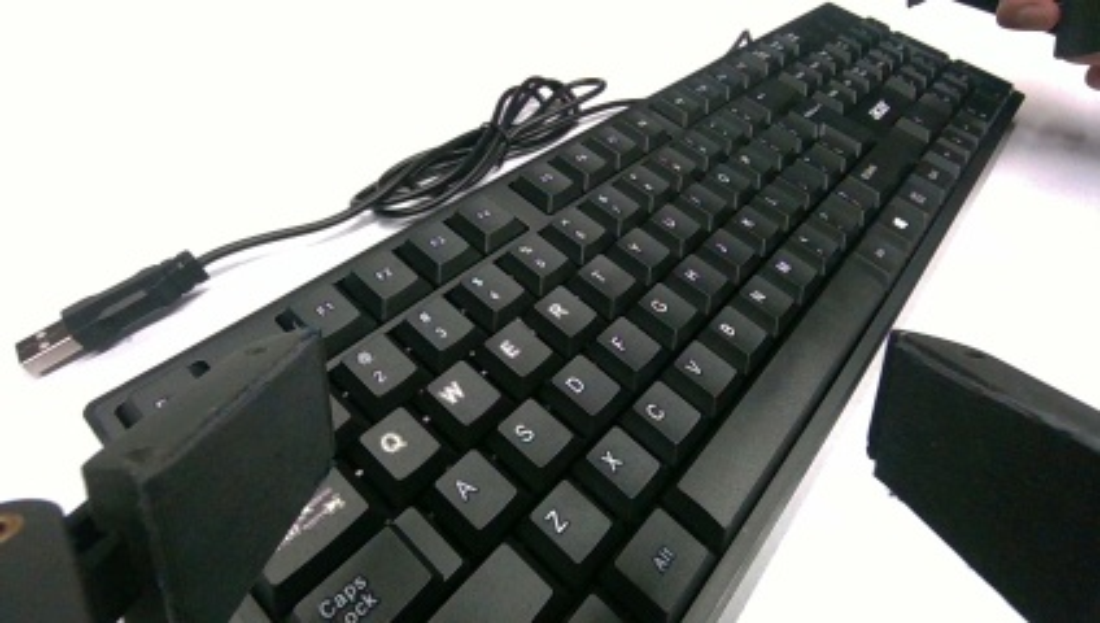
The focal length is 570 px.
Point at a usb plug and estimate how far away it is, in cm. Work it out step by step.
Location: (97, 320)
Endpoints: (101, 294), (122, 335)
Span in pixels = √((122 − 101)² + (335 − 294)²) = 46 px
Actual span ≈ 1.2 cm
Depth = focal length × actual span / span in pixels = 570 × 1.2 / 46 = 14.9 cm
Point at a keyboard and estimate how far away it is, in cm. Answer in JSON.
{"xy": [605, 336], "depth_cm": 15.4}
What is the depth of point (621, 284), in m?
0.166
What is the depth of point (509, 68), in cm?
28.1
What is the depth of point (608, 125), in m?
0.224
